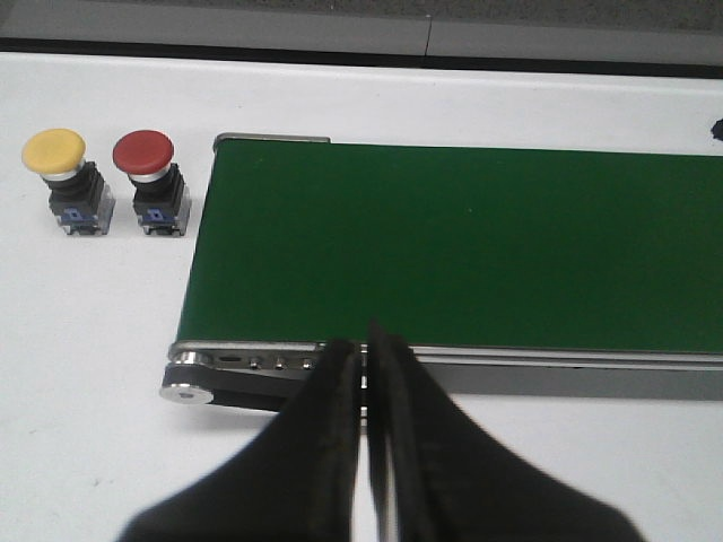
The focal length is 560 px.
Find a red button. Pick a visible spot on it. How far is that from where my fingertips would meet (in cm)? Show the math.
Where the fingertips would meet: pixel (360, 406), depth: about 11.6 cm
Red button: pixel (144, 151), depth: about 36.5 cm
Ahead = object depth - fingertip depth = 36.5 - 11.6 = 24.9 cm
Right of the fingertips: about -14.2 cm
Down from the fingertips: about -9.6 cm
Straight-line distance = sqrt(ahead^2 + right^2 + down^2) = sqrt(24.9^2 + (-14.2)^2 + (-9.6)^2) = 30.2 cm
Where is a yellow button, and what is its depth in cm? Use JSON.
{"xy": [53, 151], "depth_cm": 36.1}
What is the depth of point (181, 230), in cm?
41.4
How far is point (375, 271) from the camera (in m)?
0.331
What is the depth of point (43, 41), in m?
0.529
